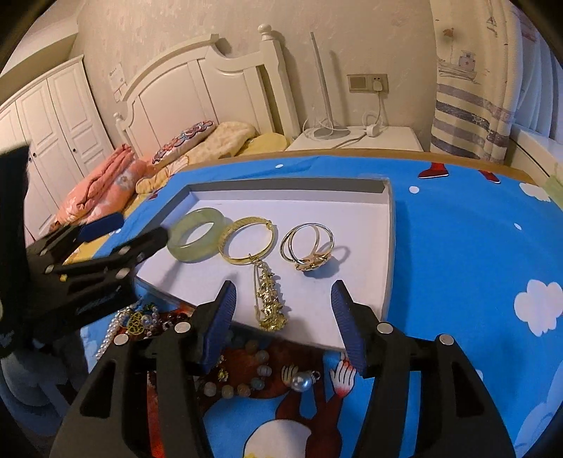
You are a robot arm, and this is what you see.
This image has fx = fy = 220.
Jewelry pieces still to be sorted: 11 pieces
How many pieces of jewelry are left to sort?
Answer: 11 pieces
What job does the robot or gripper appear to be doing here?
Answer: It seems to be sorting jewelry into a shallow box.
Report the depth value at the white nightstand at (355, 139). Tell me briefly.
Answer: It's about 72.4cm away.
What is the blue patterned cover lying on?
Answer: A bed
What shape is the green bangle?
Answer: It is a round ring with an open middle.
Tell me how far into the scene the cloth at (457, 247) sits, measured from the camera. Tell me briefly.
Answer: The depth is 15.3cm.
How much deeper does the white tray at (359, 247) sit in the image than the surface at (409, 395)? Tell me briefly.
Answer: 9.7cm, approximately.
